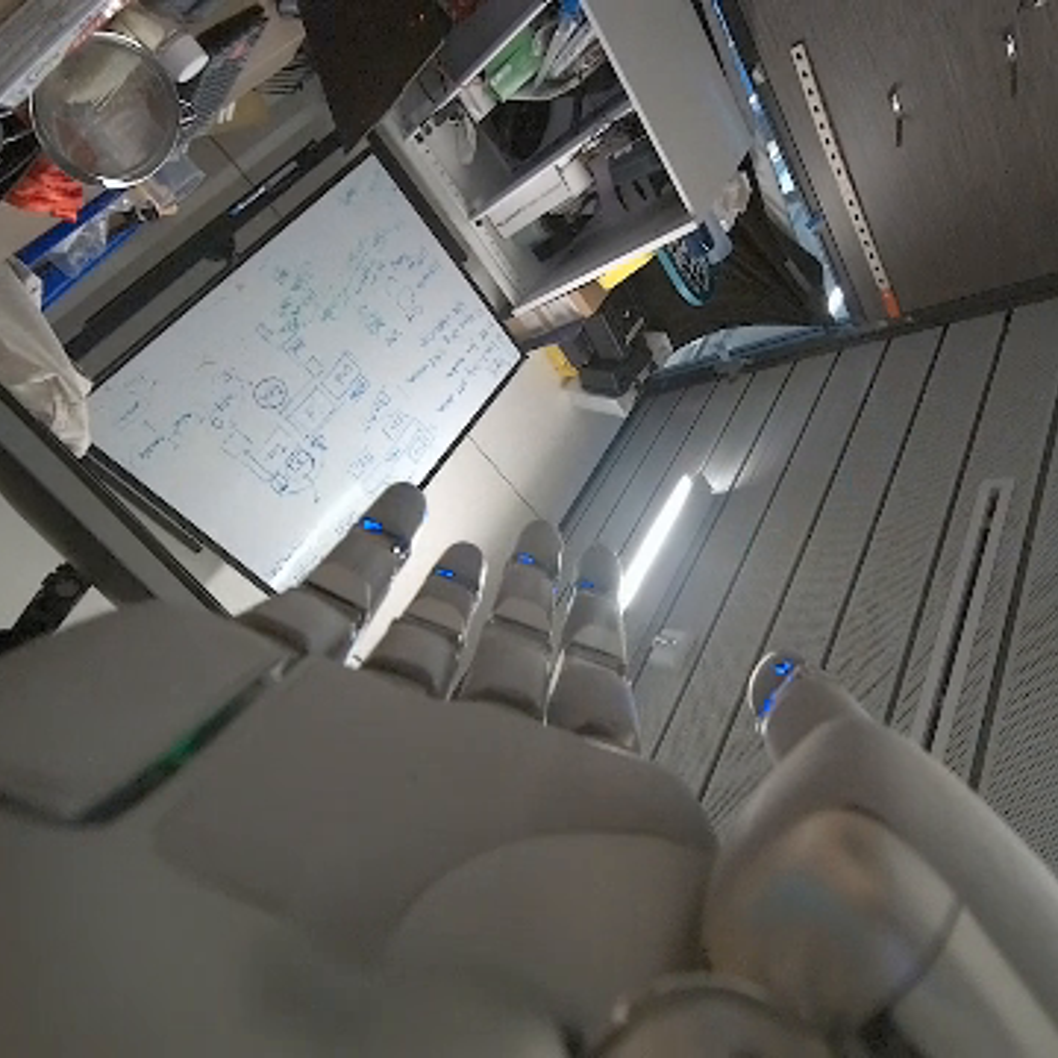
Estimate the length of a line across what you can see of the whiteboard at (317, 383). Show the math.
Actual span ≈ 105.8 cm
Opposite edges: (175, 506), (455, 265)
Span in the image = √((455 − 175)² + (506 − 265)²) = 369 px
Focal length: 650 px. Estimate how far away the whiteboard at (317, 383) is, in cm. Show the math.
Distance from the camera = focal length × actual span / span in the image = 650 × 105.8 / 369 = 186.4 cm
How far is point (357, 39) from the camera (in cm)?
75.0
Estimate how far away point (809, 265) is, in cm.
222.0
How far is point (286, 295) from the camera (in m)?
1.804
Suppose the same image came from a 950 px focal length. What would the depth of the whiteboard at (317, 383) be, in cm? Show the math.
Distance from the camera = focal length × actual span / span in the image = 950 × 105.8 / 369 = 272.4 cm
